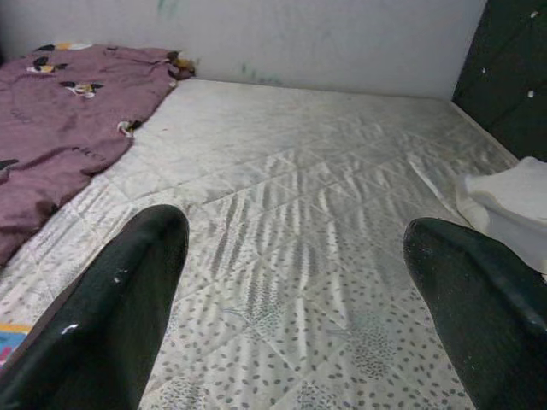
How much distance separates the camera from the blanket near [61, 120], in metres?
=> I'd estimate 0.937 metres.
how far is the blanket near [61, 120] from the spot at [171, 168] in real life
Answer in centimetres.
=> Close to 38.2 centimetres.
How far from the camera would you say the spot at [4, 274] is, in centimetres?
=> Close to 53.4 centimetres.
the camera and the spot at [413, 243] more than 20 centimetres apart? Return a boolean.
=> false
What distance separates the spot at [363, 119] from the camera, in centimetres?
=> 117.5 centimetres from the camera.
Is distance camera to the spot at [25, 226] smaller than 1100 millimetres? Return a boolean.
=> true
